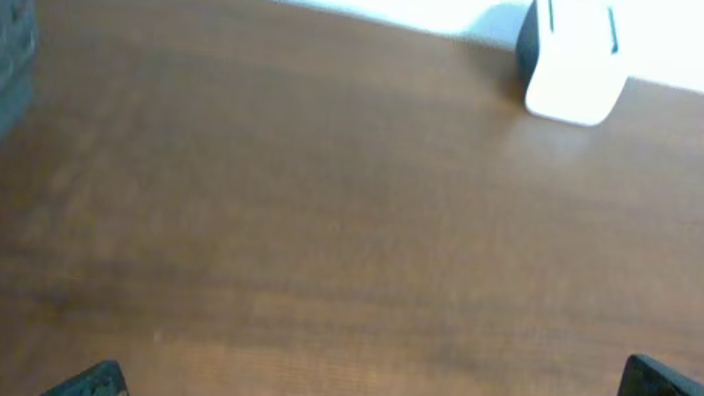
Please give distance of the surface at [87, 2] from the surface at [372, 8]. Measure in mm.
292 millimetres
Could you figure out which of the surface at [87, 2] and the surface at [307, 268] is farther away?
the surface at [87, 2]
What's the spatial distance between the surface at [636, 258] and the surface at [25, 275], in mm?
409 millimetres
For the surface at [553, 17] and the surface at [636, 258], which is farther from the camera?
the surface at [553, 17]
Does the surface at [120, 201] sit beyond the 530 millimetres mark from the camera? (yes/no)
no
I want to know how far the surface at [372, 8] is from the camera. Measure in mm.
581 millimetres
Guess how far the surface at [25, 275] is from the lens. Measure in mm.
279 millimetres
